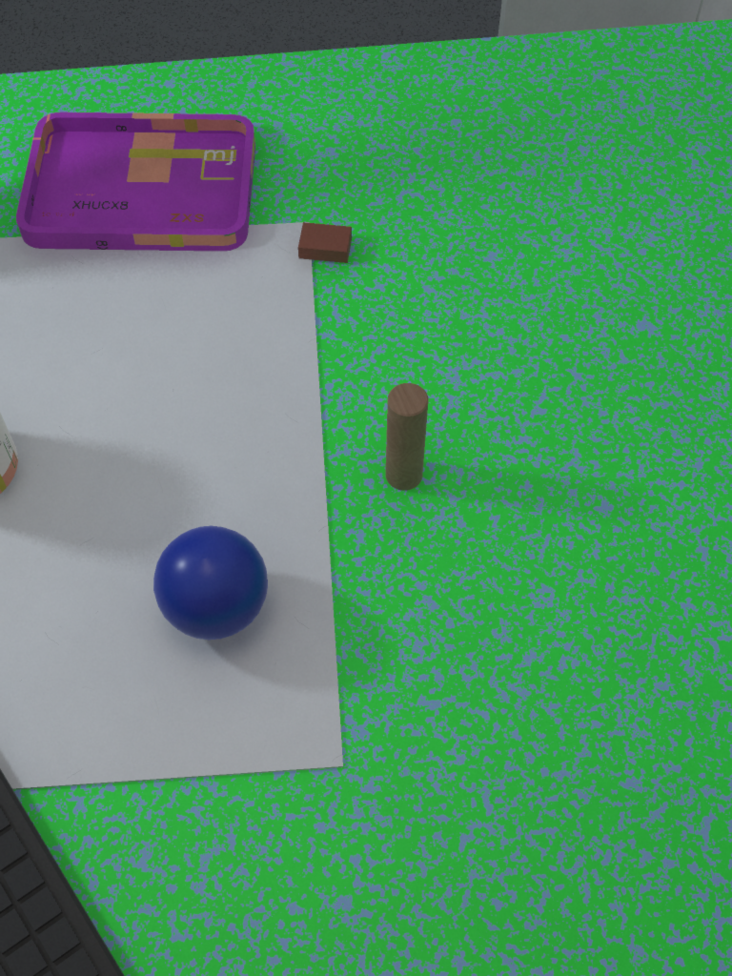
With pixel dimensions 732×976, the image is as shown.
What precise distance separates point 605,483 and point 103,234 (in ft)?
1.309

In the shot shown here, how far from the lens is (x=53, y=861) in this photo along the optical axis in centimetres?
65.6

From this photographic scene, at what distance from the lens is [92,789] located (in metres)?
0.691

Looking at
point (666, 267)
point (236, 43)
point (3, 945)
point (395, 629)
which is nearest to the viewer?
point (3, 945)

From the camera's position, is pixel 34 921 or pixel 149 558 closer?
pixel 34 921

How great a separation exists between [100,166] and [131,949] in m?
0.575

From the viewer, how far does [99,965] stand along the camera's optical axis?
2.058 ft

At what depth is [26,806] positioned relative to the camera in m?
0.686

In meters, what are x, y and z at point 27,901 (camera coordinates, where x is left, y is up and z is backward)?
(0.177, -0.216, -0.641)

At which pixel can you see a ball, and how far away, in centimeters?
[211, 582], 68.6 centimeters

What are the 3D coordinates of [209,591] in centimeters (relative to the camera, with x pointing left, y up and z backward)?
(8.8, -5.8, -68.6)

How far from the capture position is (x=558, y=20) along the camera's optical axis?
6.100 feet

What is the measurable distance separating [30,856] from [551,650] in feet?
1.042

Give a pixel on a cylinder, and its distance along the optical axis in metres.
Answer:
[406,436], 0.738 metres

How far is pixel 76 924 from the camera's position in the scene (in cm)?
63.8

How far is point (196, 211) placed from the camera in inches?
35.93

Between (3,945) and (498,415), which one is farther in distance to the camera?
(498,415)

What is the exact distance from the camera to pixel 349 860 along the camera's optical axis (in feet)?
2.202

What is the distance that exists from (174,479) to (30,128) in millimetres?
355
